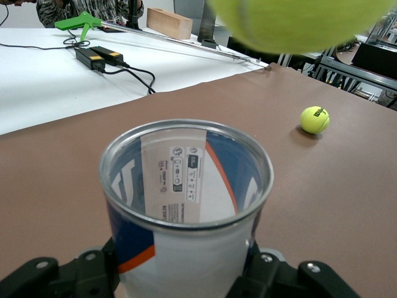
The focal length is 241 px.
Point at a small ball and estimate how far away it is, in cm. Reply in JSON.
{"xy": [314, 119], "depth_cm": 58.4}
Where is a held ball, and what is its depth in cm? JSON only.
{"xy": [297, 25], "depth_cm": 16.6}
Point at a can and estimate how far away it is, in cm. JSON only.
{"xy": [186, 204], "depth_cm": 18.2}
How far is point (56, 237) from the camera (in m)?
0.279
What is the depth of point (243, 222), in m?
0.104
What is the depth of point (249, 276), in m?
0.097
